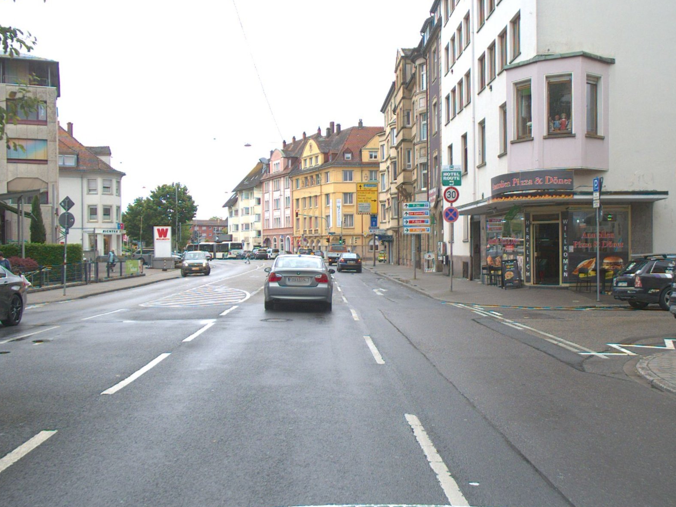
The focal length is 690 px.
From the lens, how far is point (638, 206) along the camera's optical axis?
77.7 ft

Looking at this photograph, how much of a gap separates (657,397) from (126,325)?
10.5 m

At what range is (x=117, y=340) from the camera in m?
11.9

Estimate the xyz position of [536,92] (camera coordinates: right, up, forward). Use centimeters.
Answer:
(678, 525, 2335)

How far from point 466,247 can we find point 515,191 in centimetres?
920

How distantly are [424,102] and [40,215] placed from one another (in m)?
26.0

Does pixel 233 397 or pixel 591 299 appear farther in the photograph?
pixel 591 299

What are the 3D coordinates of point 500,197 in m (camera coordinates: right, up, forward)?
(5.53, 1.82, 23.37)

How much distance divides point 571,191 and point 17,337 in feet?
55.0

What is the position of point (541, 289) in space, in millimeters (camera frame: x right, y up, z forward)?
(7006, -1168, 23572)

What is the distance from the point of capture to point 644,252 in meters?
19.9

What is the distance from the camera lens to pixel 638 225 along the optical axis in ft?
77.7

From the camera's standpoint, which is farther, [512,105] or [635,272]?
[512,105]

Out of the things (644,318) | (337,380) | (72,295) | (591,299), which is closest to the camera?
(337,380)

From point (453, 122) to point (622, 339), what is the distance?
89.2 feet

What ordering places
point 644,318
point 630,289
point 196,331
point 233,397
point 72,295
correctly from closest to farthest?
1. point 233,397
2. point 196,331
3. point 644,318
4. point 630,289
5. point 72,295

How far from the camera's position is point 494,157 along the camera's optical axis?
96.1 feet

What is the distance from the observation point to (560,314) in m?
17.4

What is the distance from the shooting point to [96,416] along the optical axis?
20.6ft

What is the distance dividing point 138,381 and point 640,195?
749 inches

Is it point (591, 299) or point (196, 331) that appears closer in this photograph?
point (196, 331)

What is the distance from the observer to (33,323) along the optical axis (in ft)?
50.7

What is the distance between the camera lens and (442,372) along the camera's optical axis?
8.80 m
